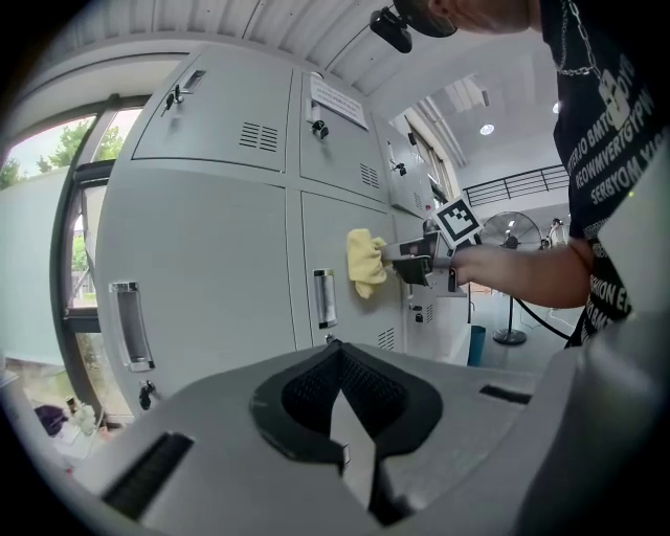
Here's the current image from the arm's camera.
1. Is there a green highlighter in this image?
No.
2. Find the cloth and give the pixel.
(x=365, y=263)
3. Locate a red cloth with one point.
Not found.
